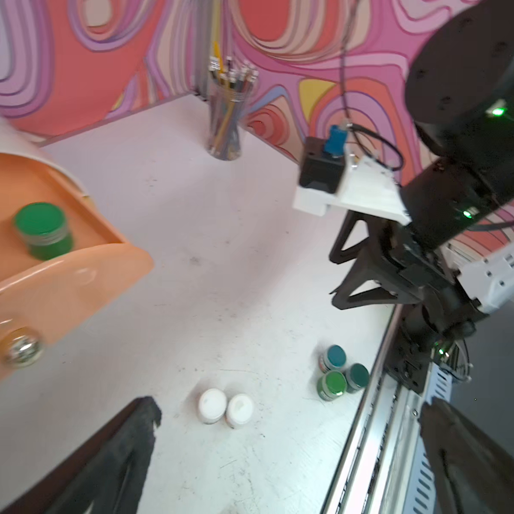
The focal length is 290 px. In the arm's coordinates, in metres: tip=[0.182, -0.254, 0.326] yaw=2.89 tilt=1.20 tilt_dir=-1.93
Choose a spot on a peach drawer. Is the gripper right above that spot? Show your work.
Peach drawer: pixel (12, 290)
Going straight down, the gripper lands at: (209, 486)
Error right in the image ≈ -0.140 m
Error up in the image ≈ 0.065 m
Image right, in the arm's axes = (cos(yaw), sin(yaw)) = (cos(2.89), sin(2.89)) = (-0.969, 0.249)
Image up, in the arm's axes = (-sin(yaw), cos(yaw)) = (-0.249, -0.969)
Move = error right × image right + error up × image up = -0.140 × (-0.969, 0.249) + 0.065 × (-0.249, -0.969) = (0.119, -0.098) m
Goal = tip + move = (0.182, -0.254) + (0.119, -0.098) = (0.301, -0.352) m
Distance to move = √(0.119² + (-0.098)²) = 0.154 m
Lined up (within 0.02 m)? 0.154 ≥ 0.02, so no
